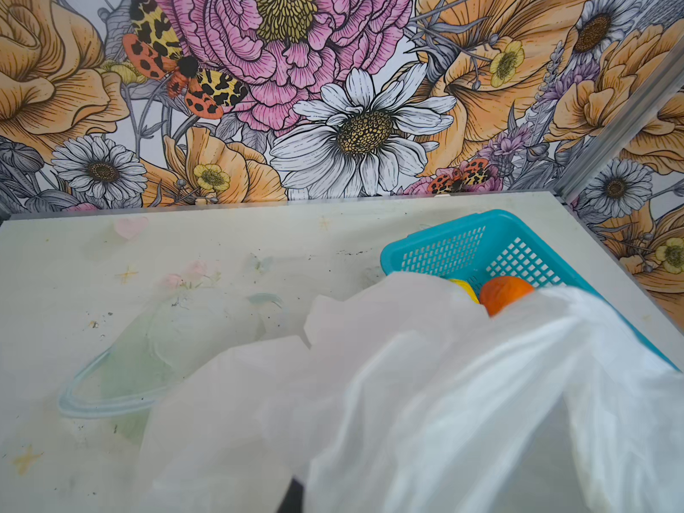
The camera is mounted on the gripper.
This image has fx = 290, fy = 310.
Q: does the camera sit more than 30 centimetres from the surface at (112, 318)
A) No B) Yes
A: B)
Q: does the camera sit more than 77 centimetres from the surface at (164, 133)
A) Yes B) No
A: B)
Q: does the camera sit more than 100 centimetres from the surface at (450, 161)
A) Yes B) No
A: B)
